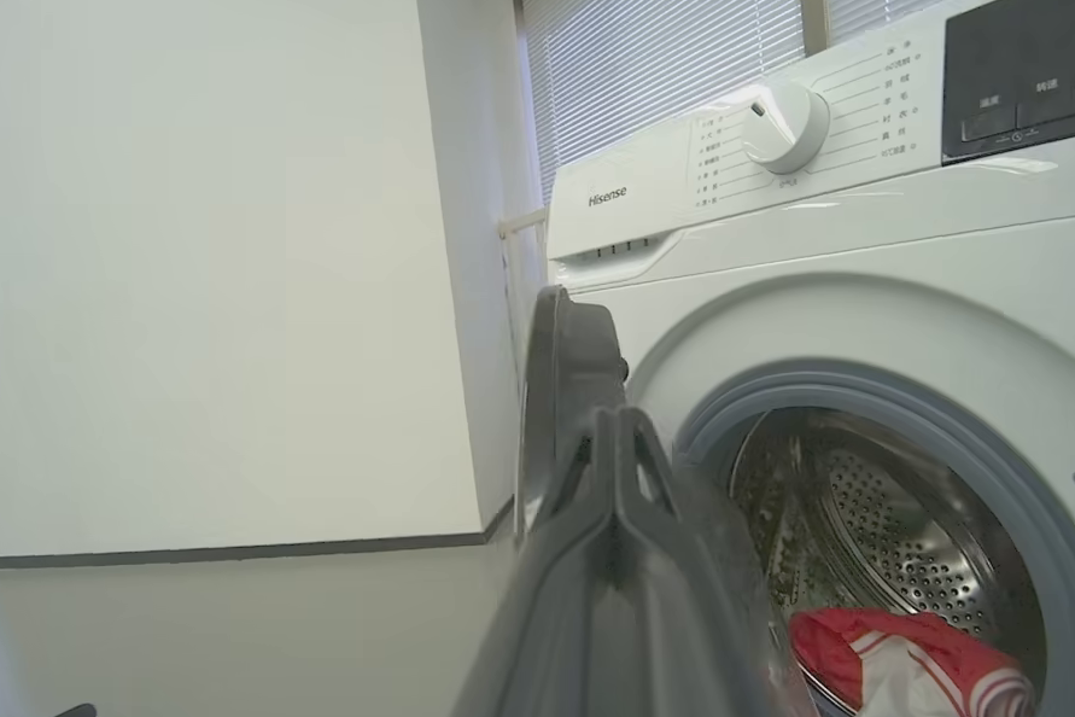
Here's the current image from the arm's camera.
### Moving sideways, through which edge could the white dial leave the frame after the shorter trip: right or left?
Right.

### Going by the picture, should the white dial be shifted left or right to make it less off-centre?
Left.

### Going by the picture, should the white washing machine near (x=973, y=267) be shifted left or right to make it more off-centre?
Right.

